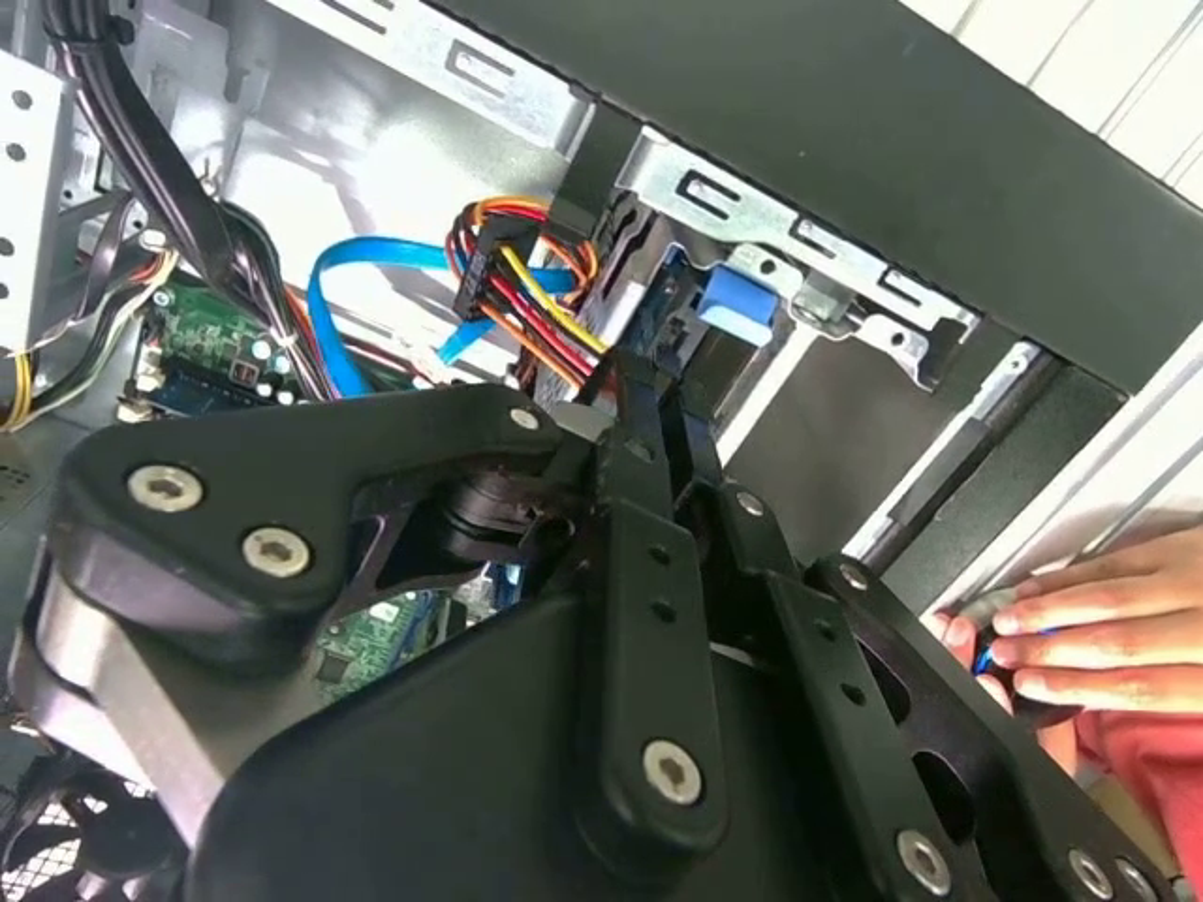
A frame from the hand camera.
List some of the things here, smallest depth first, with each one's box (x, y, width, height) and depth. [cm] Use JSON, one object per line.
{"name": "blue plastic latch", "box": [697, 267, 81, 81], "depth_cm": 16.4}
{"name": "multicolored power cable", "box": [445, 197, 160, 190], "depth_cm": 17.0}
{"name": "black cable bundle", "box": [43, 0, 292, 400], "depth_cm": 21.0}
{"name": "green circuit board", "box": [160, 286, 111, 90], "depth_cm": 31.2}
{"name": "black cable bundle", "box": [30, 284, 111, 131], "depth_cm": 31.6}
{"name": "black computer fan", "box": [0, 752, 186, 150], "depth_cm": 33.8}
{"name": "green circuit board", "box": [316, 592, 129, 109], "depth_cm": 40.9}

